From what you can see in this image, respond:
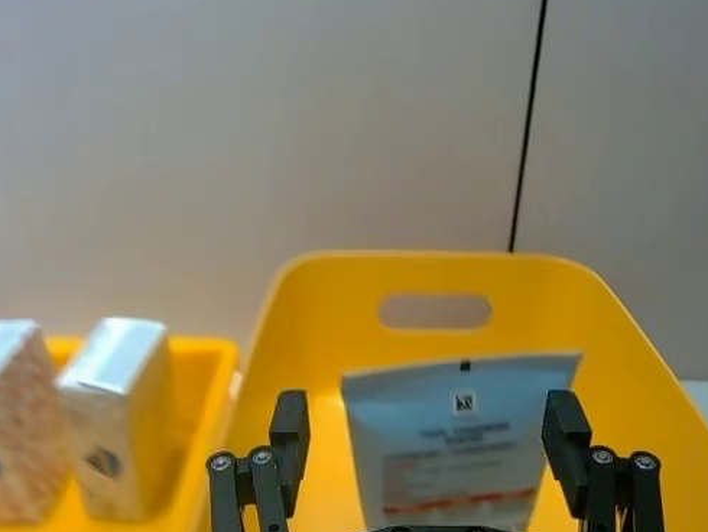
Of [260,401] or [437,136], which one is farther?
[437,136]

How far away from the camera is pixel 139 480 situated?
12.19 inches

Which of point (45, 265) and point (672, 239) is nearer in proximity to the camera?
point (672, 239)

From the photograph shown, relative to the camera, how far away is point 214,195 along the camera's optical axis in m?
0.392

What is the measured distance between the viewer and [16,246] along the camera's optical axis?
0.421m

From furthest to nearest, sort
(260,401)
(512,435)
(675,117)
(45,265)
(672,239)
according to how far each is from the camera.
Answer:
(45,265), (672,239), (675,117), (260,401), (512,435)

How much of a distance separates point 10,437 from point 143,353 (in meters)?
0.081

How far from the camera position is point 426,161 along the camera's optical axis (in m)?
0.370

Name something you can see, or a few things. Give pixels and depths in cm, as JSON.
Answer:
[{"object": "pale blue squeeze tube", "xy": [460, 438], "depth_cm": 17.5}]

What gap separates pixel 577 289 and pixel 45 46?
35.9cm

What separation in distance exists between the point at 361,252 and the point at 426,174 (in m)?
0.067

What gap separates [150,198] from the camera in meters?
0.396

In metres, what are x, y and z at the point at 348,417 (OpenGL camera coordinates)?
(-0.001, -0.046, -0.173)

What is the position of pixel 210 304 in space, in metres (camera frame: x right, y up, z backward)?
(-0.107, -0.029, -0.433)

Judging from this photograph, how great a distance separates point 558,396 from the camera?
0.162 m

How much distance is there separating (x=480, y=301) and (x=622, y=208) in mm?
115

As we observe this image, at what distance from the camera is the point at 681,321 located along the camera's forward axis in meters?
0.413

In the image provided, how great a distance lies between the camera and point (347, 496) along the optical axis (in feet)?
1.142
